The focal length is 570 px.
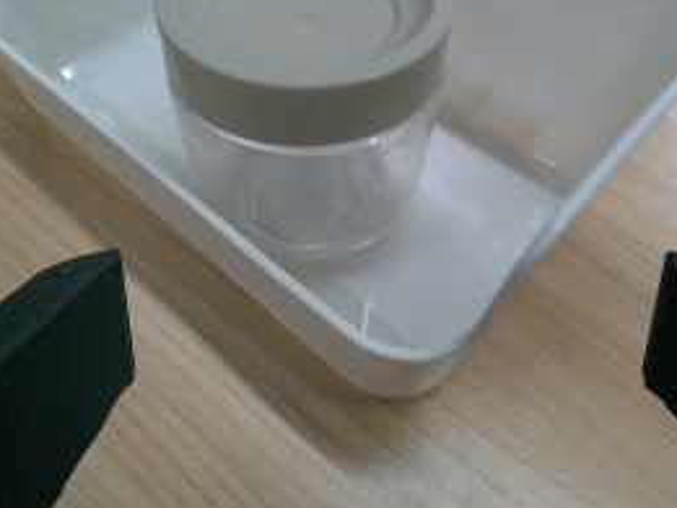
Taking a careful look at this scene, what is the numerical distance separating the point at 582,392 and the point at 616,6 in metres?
0.126

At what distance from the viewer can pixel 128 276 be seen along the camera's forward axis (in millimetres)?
202

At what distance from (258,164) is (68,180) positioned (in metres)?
0.115

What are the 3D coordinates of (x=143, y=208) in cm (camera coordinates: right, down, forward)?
(-7.6, -1.8, 21.8)

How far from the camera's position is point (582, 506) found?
164mm

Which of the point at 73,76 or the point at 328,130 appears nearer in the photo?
the point at 328,130

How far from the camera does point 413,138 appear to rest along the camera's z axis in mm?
161

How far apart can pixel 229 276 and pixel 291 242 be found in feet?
0.080

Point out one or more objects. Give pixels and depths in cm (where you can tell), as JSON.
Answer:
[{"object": "grey lid", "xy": [302, 19], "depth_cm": 15.0}, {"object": "clear glass jar", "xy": [307, 164]}, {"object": "white plastic tub", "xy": [616, 125]}]

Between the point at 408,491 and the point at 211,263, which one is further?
the point at 211,263

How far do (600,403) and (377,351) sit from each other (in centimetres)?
9.3

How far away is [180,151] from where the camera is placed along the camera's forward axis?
9.20 inches

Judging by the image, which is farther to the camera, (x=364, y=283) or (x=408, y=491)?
(x=364, y=283)

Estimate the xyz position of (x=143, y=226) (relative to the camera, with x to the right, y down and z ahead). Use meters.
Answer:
(-0.074, -0.010, 0.213)

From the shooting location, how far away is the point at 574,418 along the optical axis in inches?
7.03

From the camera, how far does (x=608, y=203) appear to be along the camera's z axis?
22.8 cm

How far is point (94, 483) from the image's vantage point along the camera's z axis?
0.163 metres

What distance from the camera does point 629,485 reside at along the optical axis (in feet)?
0.551
